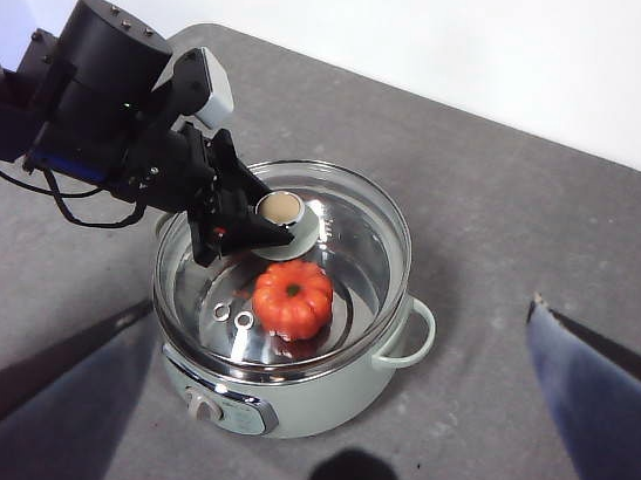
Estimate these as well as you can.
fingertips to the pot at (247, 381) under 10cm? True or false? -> False.
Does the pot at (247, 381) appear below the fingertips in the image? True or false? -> True.
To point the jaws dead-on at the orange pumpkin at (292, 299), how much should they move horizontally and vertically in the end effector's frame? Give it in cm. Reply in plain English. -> The in-plane displacement from the gripper axis to the orange pumpkin at (292, 299) amounts to 5.0cm to the left and 19.1cm down.
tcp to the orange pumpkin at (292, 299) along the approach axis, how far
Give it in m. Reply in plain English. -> Ignoring sideways offset, the orange pumpkin at (292, 299) is ahead of the fingertips along the gripper's axis by 0.330m.
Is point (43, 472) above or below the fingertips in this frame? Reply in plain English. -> Point (43, 472) appears below the fingertips in the frame.
